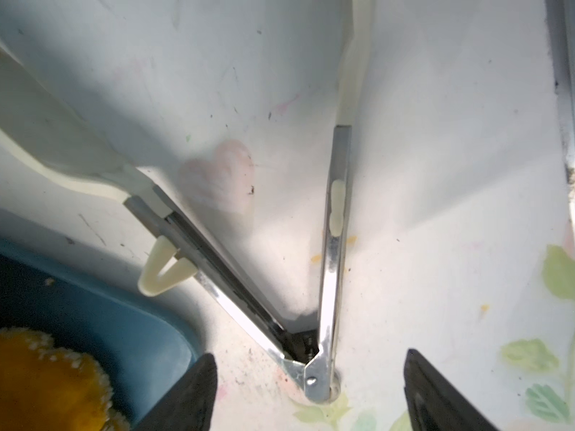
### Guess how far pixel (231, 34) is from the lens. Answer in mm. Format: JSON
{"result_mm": 106}

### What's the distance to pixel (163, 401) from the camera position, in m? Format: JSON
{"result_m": 0.071}

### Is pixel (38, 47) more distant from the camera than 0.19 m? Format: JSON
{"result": false}

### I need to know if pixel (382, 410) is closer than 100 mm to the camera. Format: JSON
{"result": false}

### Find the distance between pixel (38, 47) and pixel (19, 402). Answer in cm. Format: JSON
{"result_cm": 14.4}

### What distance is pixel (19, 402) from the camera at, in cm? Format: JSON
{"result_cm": 11.5}

